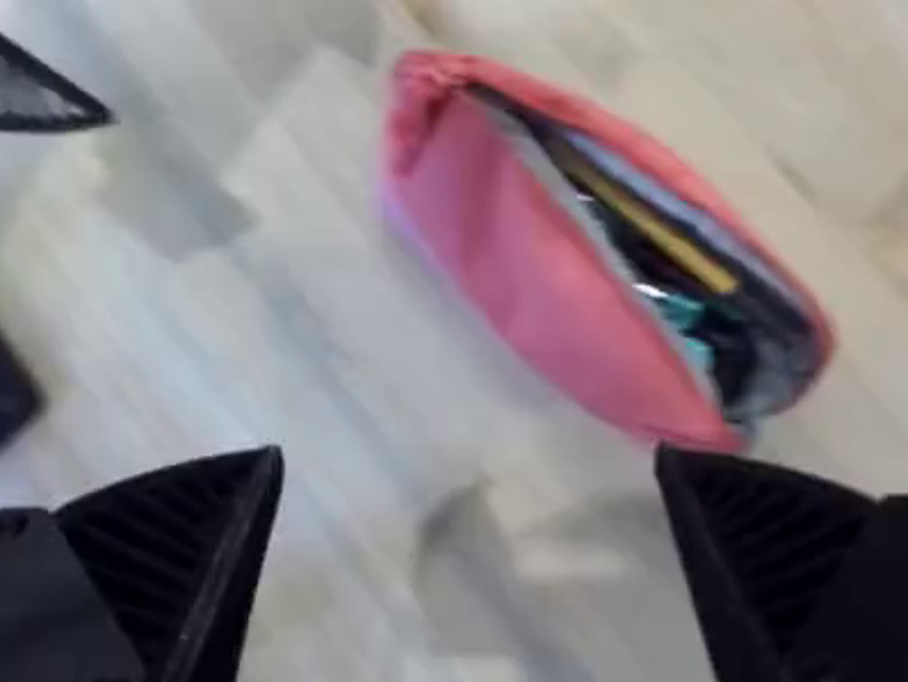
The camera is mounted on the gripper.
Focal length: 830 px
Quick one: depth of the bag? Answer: 0.336 meters.
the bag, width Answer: 0.110 meters.
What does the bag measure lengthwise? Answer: 0.219 meters.
